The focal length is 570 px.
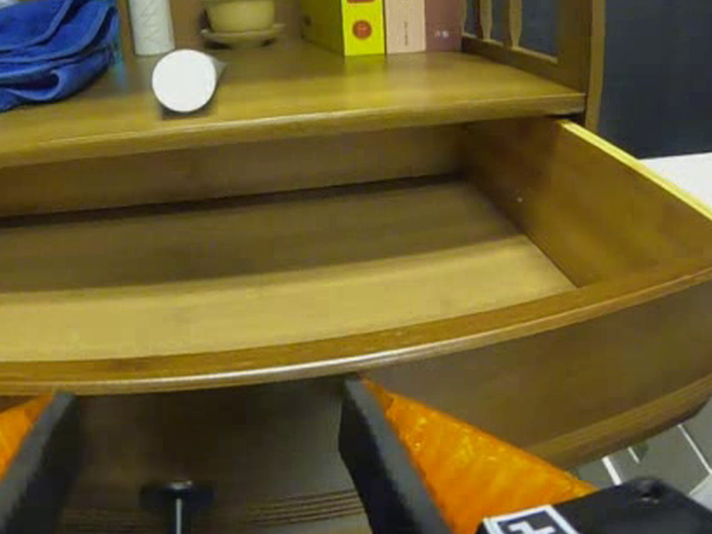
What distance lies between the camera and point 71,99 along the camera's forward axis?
1.213 feet

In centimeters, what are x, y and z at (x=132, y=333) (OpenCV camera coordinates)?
(-14.1, 5.3, 34.5)

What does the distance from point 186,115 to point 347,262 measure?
174 mm

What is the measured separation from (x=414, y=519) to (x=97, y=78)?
47.5 centimetres

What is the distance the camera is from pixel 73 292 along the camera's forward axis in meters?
0.377

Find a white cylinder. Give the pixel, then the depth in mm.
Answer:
(184,82), 314 mm

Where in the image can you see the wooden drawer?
[207,273]

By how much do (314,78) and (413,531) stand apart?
1.238ft

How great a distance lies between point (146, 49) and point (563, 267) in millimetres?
477

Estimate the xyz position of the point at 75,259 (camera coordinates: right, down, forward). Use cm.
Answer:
(-22.1, -0.2, 41.4)

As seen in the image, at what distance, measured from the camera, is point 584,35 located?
1.077 ft

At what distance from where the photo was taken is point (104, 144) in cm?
29.0

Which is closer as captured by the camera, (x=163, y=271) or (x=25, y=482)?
(x=25, y=482)

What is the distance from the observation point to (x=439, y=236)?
1.502ft

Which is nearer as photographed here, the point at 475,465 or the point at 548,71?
the point at 475,465

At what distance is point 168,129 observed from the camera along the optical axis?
11.81 inches

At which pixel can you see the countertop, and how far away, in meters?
(399, 89), 0.369 meters

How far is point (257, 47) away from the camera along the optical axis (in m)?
0.542

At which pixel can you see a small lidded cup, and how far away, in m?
(239, 7), 0.519 m

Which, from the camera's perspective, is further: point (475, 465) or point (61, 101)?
point (61, 101)

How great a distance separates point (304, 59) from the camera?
46.9cm
